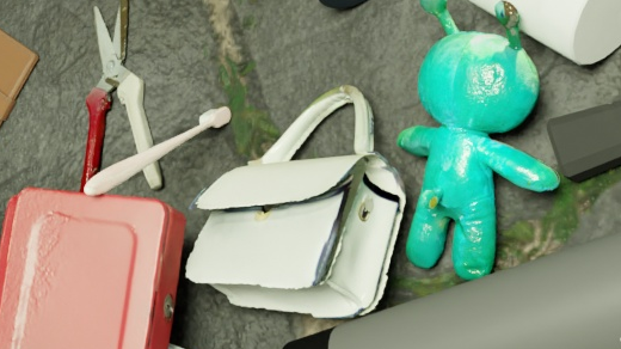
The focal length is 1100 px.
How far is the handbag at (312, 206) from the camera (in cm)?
79.0
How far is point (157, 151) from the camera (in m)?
0.830
